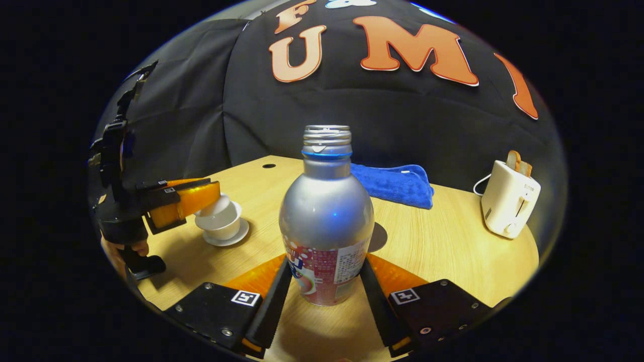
Operator: Compute the depth of pixel column 256, row 154 in camera coordinates.
Robot: 0.928 meters.
Operator: Checking: how far is pixel column 429, row 129 from my camera right now?
Robot: 0.399 meters.
Operator: How far into the scene is pixel column 286, row 67, counting from the camera?
Robot: 0.520 meters.
Operator: Roughly how far is pixel column 274, row 150 from pixel column 429, row 129 in the actual scene?
Robot: 0.735 meters.
Operator: Tell me the distance from the viewpoint to pixel column 412, row 76.
Robot: 0.317 meters.
Operator: Depth of pixel column 255, row 148 from the viewer?
Robot: 0.900 meters.
Operator: Need depth of pixel column 278, row 266 from the camera.
Robot: 0.118 meters.
Operator: What distance separates pixel column 274, row 150 from the camera?
Robot: 0.836 meters.
